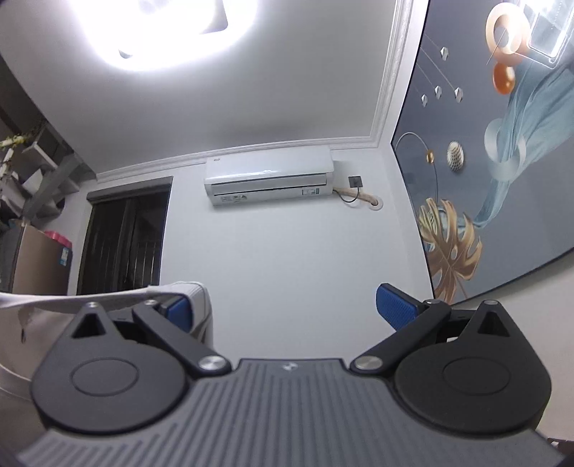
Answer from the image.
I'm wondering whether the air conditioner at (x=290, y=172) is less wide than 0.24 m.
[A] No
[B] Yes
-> [A] No
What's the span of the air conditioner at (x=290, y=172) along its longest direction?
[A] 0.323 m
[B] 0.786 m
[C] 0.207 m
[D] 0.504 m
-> [B] 0.786 m
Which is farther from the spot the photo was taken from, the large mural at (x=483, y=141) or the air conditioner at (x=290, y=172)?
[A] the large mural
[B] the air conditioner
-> [B] the air conditioner
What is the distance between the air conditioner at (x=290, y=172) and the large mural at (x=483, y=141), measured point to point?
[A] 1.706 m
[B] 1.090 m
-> [B] 1.090 m
